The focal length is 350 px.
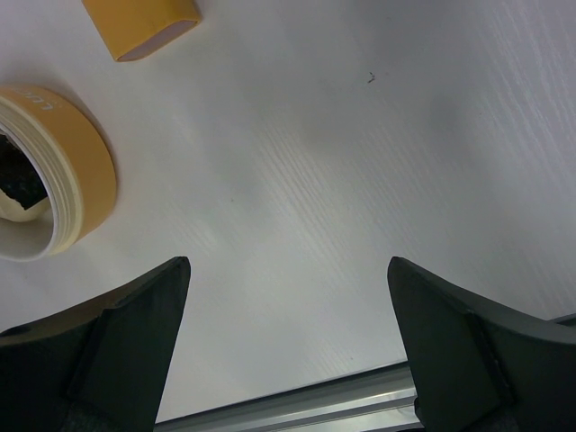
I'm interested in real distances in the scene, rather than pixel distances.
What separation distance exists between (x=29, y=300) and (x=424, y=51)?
420 mm

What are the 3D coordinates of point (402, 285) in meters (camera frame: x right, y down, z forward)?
(0.042, 0.025, 0.132)

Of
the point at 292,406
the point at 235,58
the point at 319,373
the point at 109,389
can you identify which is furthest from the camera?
the point at 292,406

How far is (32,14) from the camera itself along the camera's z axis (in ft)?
0.724

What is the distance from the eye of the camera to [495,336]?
0.073 metres

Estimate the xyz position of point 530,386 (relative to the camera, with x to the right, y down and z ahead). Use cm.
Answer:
(4.3, 3.0, 6.3)

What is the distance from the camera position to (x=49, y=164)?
20.5 centimetres

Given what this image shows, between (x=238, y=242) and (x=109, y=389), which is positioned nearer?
(x=109, y=389)

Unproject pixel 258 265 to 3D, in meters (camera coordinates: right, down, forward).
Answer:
(-0.024, 0.033, 0.261)

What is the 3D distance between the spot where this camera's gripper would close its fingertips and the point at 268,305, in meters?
0.137

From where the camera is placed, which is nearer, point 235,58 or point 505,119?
point 505,119

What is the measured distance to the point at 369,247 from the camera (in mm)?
231

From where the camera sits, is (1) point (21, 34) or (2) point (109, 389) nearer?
(2) point (109, 389)

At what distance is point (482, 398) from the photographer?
0.255 ft

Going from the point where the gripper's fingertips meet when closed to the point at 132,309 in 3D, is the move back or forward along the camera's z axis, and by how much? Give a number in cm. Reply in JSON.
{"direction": "back", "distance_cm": 5.2}

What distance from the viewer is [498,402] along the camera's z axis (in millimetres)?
72

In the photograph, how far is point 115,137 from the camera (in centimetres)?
24.4

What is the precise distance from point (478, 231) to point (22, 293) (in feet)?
1.382

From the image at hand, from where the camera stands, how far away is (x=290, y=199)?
0.231 meters

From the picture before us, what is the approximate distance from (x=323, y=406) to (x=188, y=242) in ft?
0.615

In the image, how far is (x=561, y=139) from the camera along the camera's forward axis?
17.6 centimetres

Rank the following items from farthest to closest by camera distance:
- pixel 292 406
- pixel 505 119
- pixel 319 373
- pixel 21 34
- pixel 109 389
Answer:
1. pixel 292 406
2. pixel 319 373
3. pixel 21 34
4. pixel 505 119
5. pixel 109 389

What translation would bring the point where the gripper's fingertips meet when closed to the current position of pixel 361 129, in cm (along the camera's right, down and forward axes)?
(4.1, -7.1, 5.0)

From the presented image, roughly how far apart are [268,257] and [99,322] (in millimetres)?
177

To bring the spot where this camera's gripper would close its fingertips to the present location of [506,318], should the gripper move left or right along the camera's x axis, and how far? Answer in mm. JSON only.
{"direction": "right", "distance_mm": 52}

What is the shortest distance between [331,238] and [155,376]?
14.7 centimetres

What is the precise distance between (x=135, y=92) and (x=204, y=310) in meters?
0.177
